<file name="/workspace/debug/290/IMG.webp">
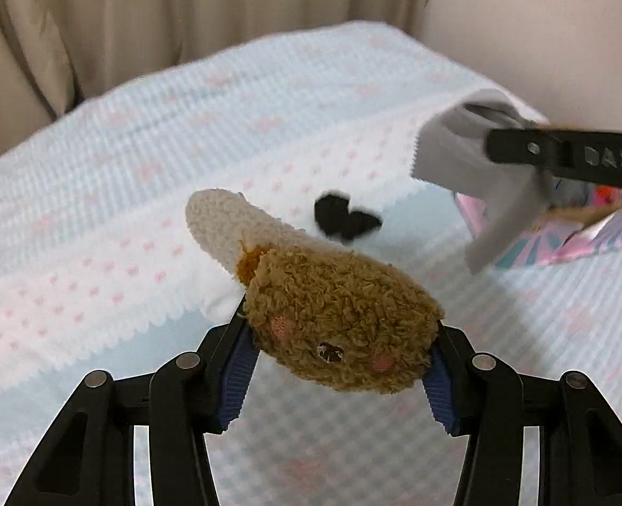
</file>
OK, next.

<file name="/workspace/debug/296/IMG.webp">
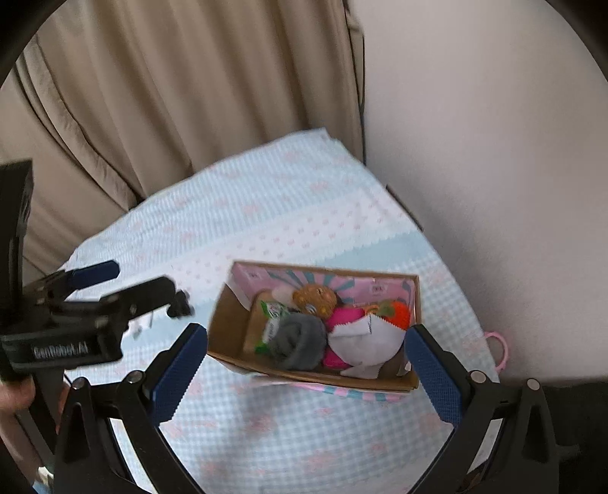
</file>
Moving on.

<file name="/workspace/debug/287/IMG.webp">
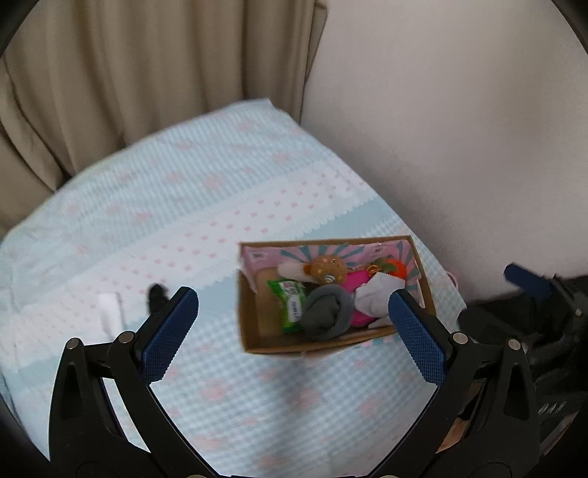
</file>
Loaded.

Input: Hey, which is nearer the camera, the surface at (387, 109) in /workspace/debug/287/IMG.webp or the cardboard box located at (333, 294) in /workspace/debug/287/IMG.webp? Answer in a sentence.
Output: Out of the surface at (387, 109) in /workspace/debug/287/IMG.webp and the cardboard box located at (333, 294) in /workspace/debug/287/IMG.webp, closest to the camera is the cardboard box located at (333, 294) in /workspace/debug/287/IMG.webp.
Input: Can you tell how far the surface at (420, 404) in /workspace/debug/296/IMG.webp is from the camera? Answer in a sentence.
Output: The surface at (420, 404) in /workspace/debug/296/IMG.webp appears at a camera distance of 0.292m.
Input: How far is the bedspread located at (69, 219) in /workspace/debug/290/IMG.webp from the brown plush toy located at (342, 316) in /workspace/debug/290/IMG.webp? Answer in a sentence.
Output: The distance from the bedspread located at (69, 219) in /workspace/debug/290/IMG.webp to the brown plush toy located at (342, 316) in /workspace/debug/290/IMG.webp is 0.448m.
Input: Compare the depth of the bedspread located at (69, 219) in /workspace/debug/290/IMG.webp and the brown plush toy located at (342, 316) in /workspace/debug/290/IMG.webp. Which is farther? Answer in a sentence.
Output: For the bedspread located at (69, 219) in /workspace/debug/290/IMG.webp versus the brown plush toy located at (342, 316) in /workspace/debug/290/IMG.webp, the deeper object is the bedspread.
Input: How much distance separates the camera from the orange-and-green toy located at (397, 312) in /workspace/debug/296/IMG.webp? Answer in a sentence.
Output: Looking through the camera, the orange-and-green toy located at (397, 312) in /workspace/debug/296/IMG.webp is about 0.341m away.
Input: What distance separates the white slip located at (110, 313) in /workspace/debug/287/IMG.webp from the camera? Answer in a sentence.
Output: The picture puts the white slip located at (110, 313) in /workspace/debug/287/IMG.webp at a depth of 0.329m.
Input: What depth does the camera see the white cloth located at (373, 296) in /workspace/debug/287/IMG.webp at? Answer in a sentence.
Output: Relative to the camera, the white cloth located at (373, 296) in /workspace/debug/287/IMG.webp sits at a depth of 0.358m.
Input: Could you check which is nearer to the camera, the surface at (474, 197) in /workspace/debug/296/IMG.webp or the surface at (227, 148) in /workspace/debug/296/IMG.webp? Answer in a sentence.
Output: Between the surface at (474, 197) in /workspace/debug/296/IMG.webp and the surface at (227, 148) in /workspace/debug/296/IMG.webp, the lens is nearest to the surface at (474, 197) in /workspace/debug/296/IMG.webp.
